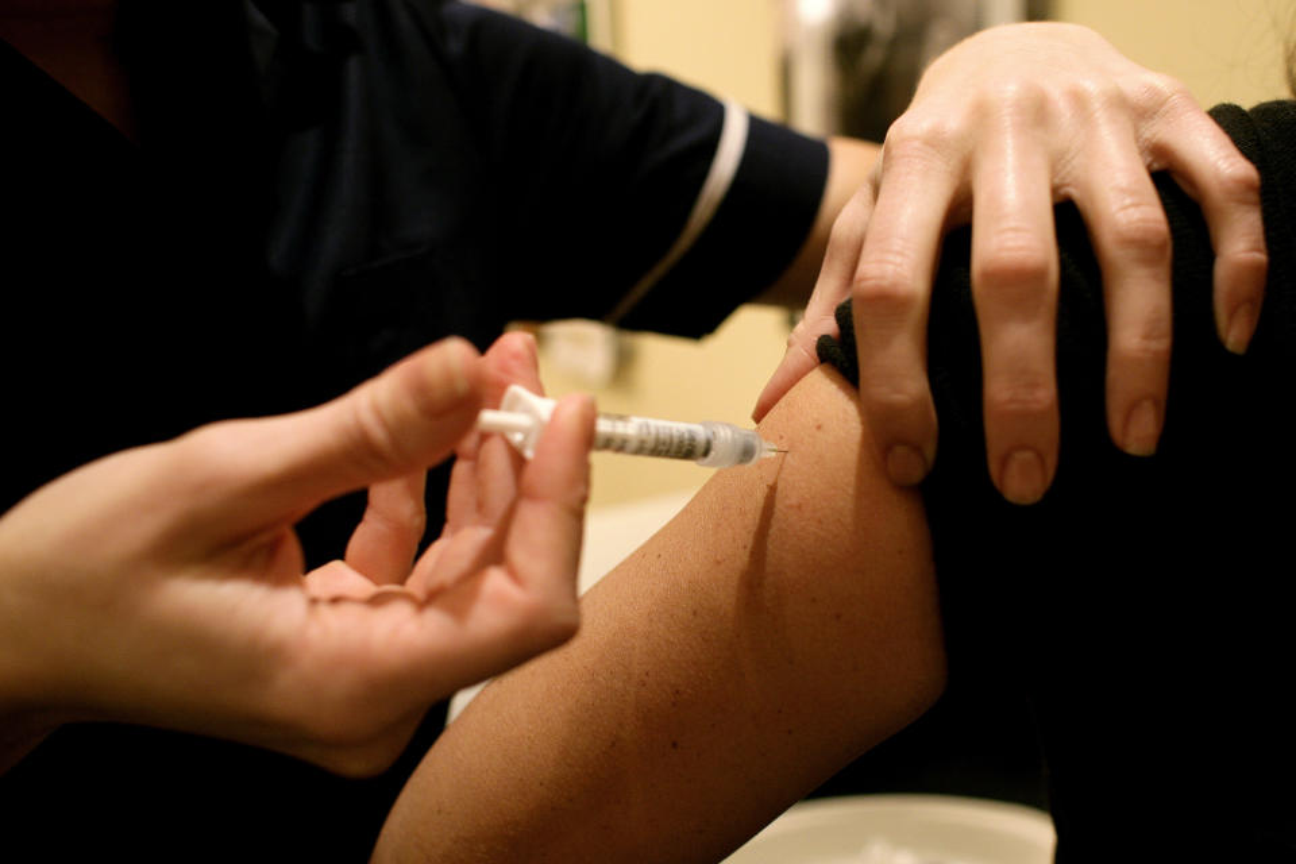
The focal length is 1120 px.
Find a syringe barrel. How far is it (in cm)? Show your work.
Pixel: (652, 436)
Edge pixels: (594, 431), (710, 443)
Size in the image = sqrt((710 - 594)^2 + (443 - 431)^2) = 117 px
Physical size ≈ 2.9 cm
Depth = focal length * physical size / size in the image = 1120 * 2.9 / 117 = 27.8 cm
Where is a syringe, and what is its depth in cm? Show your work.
Pixel: (631, 434)
Edge pixels: (479, 415), (779, 452)
Size in the image = sqrt((779 - 479)^2 + (452 - 415)^2) = 302 px
Physical size ≈ 7.5 cm
Depth = focal length * physical size / size in the image = 1120 * 7.5 / 302 = 27.8 cm
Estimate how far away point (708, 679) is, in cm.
29.9
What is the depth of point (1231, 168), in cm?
26.2
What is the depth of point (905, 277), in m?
0.266
